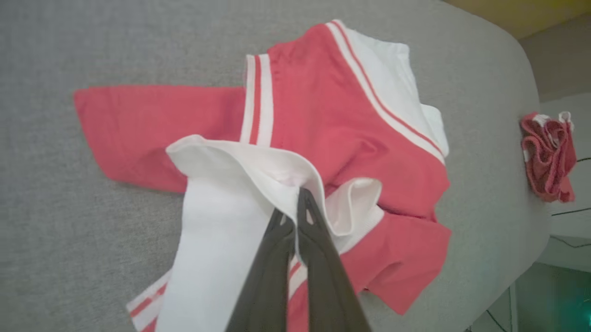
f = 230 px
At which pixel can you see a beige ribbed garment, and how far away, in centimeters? I can't answer that: there isn't a beige ribbed garment in the photo.
Compared with the point at <511, 264>, is the garment at pixel <346, 139> farther from the camera? Return a boolean. False
